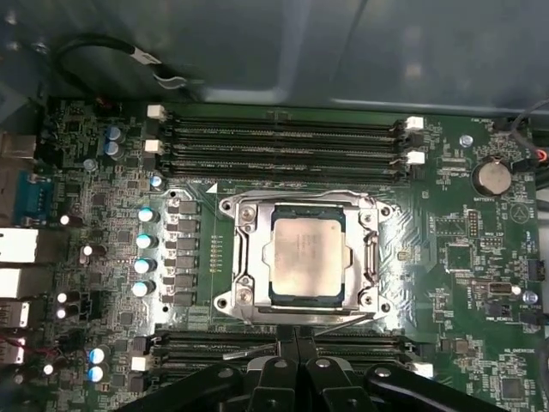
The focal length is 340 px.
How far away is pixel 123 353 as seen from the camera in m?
0.19

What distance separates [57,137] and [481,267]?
0.27 metres

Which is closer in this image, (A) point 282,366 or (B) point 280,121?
(A) point 282,366

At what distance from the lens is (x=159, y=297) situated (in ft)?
0.63

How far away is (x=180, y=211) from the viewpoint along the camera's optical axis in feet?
0.63

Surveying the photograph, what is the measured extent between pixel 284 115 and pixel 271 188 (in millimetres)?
46

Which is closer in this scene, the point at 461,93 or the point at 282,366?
the point at 282,366

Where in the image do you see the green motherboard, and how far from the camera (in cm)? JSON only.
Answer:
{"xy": [463, 249], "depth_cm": 20.3}

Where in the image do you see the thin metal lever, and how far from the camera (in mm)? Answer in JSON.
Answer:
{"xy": [340, 326], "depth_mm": 193}

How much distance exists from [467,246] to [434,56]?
0.11 metres

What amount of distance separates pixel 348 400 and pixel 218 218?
0.13m

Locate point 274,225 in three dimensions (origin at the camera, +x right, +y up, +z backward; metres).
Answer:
(0.001, -0.009, -0.193)

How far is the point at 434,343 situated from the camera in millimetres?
195

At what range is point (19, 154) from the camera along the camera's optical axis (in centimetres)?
17.4

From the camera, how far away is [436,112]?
0.695ft

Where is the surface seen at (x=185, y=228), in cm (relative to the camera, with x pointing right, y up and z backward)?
(-4.9, -1.1, -19.2)

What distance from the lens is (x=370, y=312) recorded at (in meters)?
0.19

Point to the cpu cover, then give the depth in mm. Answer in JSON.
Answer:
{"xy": [371, 258], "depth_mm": 194}

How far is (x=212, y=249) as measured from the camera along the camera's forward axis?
0.20m

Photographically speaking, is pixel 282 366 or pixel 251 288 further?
pixel 251 288
